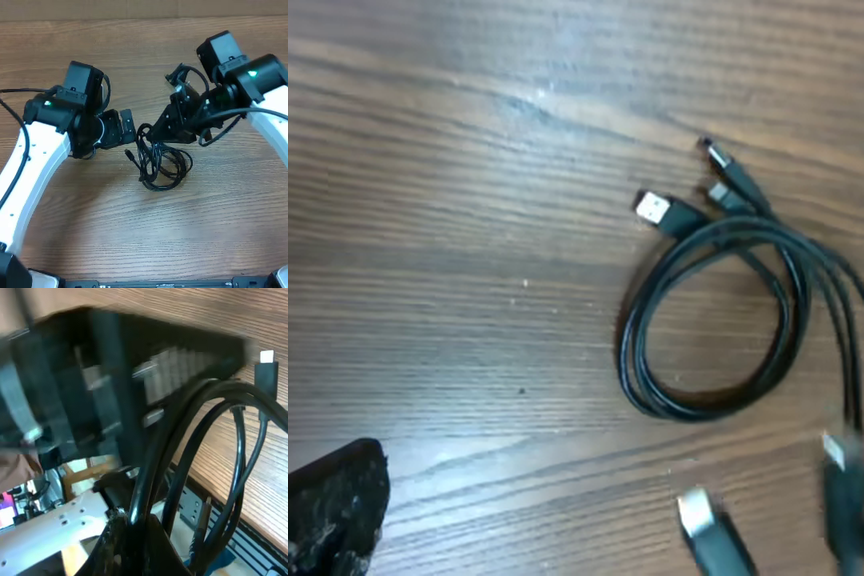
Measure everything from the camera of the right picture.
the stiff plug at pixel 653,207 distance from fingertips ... 16.5 cm
